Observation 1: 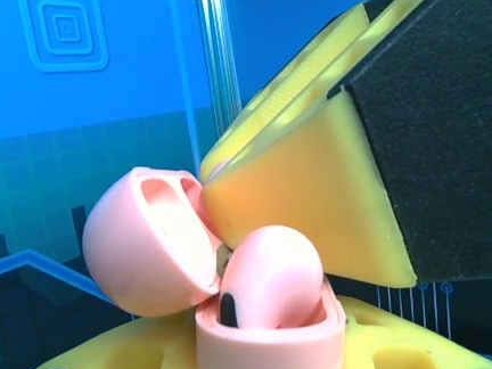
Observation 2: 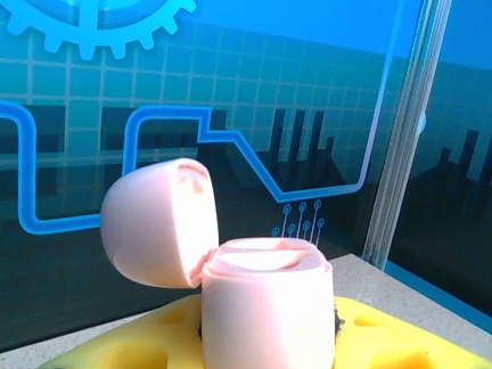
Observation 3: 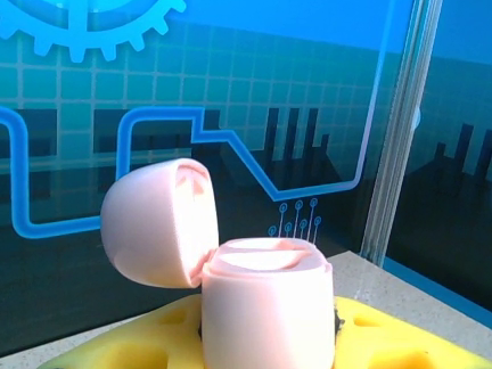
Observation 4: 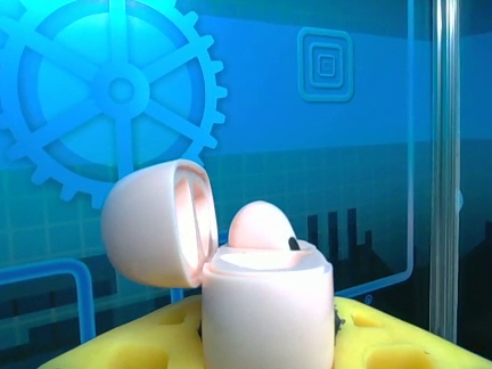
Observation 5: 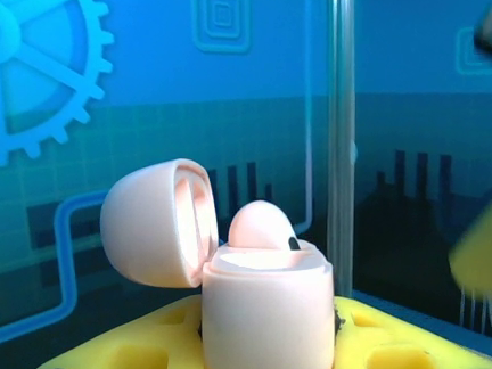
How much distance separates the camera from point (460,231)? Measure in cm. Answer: I'd say 75.6 cm.
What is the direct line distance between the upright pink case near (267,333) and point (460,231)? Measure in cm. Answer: Looks like 78.8 cm.
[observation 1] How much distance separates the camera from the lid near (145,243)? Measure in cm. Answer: It's about 6.2 cm away.
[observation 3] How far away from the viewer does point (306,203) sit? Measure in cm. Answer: 79.0 cm, roughly.
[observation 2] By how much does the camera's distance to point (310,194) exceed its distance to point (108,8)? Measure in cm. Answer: 29.9 cm farther.
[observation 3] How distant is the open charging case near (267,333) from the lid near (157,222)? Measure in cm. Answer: About 2.5 cm, straight-line.
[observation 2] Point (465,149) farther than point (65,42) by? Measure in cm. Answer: By about 30.9 cm.
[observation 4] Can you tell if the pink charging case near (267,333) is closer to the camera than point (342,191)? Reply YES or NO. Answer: YES
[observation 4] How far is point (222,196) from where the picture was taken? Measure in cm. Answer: I'd estimate 63.1 cm.
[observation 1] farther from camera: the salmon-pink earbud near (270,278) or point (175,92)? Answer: Point (175,92).
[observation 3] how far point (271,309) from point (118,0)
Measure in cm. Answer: About 50.3 cm, straight-line.
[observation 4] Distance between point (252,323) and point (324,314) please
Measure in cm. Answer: 1.1 cm
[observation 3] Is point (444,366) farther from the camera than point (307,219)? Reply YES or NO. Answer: NO
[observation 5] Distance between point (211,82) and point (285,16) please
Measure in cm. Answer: Somewhere around 20.5 cm.
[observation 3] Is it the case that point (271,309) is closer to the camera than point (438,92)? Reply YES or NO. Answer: YES
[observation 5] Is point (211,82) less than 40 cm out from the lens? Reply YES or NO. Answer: NO
